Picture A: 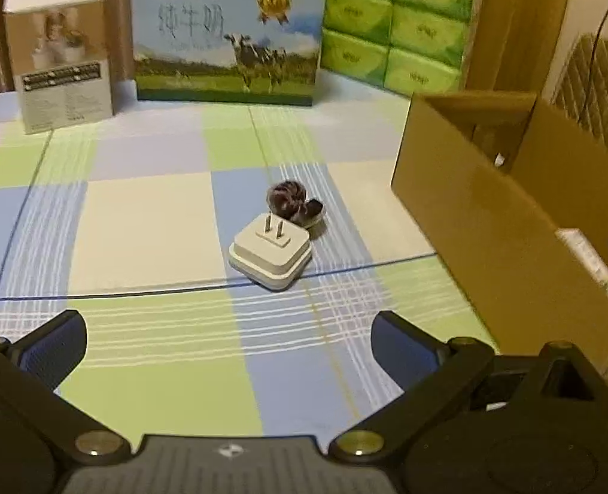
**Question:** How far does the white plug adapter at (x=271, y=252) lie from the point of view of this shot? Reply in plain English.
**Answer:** Around 39.0 centimeters.

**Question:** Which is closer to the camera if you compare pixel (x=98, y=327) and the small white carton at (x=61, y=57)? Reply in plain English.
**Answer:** Looks like pixel (x=98, y=327).

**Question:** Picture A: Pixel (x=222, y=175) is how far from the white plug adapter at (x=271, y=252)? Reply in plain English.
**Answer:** Straight line: 16.1 centimeters.

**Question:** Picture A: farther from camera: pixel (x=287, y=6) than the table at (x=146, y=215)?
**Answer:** yep

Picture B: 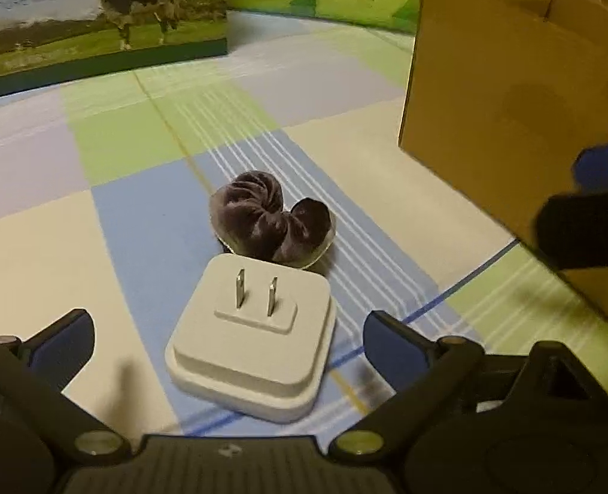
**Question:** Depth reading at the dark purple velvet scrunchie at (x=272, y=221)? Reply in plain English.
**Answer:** About 19.7 centimeters from the camera.

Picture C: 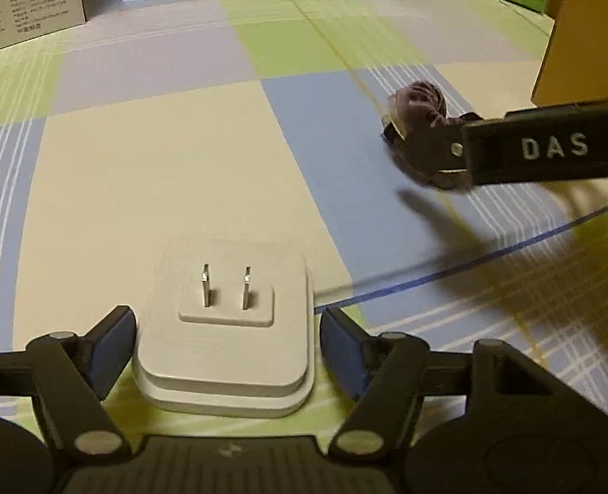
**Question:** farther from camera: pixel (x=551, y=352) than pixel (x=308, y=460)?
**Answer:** yep

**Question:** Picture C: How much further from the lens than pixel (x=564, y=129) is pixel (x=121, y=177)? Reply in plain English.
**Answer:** Looks like 9.7 centimeters.

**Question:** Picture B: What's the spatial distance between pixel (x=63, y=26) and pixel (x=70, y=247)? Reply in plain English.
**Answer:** About 23.4 centimeters.

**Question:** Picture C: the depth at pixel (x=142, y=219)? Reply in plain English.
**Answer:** The camera is 19.9 centimeters from pixel (x=142, y=219).

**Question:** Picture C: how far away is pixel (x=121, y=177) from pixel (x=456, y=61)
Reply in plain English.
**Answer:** roughly 28.3 centimeters

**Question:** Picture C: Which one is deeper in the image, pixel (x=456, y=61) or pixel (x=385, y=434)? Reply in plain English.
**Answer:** Pixel (x=456, y=61) is the farther one.

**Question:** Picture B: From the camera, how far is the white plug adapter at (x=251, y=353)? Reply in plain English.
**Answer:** 16.1 centimeters, roughly.

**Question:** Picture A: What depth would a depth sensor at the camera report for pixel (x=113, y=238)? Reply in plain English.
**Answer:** Around 40.9 centimeters.

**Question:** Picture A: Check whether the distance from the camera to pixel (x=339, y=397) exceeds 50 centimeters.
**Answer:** nope

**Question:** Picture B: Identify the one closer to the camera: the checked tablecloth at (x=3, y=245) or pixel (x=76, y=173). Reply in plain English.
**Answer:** The checked tablecloth at (x=3, y=245), by the look of it.

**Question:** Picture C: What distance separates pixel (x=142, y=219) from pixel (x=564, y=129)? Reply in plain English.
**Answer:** Roughly 17.8 centimeters.

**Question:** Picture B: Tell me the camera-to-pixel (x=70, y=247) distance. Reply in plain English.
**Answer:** Its depth is about 22.1 centimeters.

